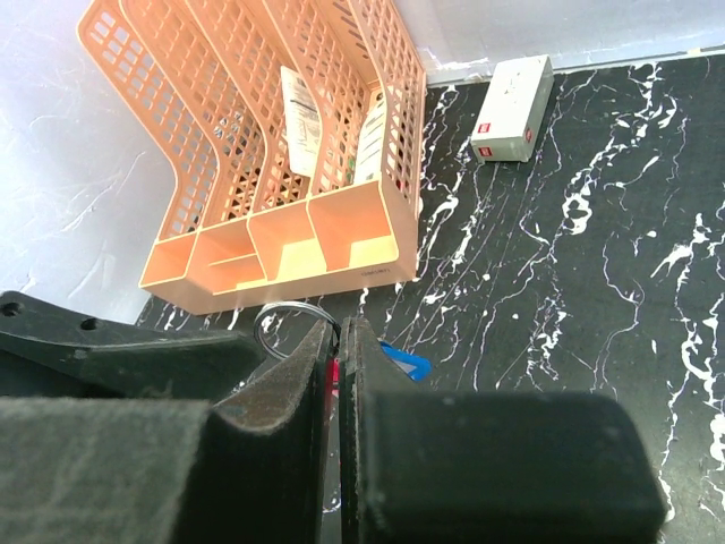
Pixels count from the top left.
Along the camera's viewing axis, pixel (x=203, y=227) is 52 cm out.
The extra depth of pixel (x=158, y=99) over pixel (x=689, y=315) is 27 cm.
The estimated depth of pixel (x=455, y=141) from the camera is 51 cm.
The 3D distance between pixel (x=689, y=315) and pixel (x=6, y=305) comes to 41 cm.
The range from the camera to pixel (x=627, y=129) is 41 cm.
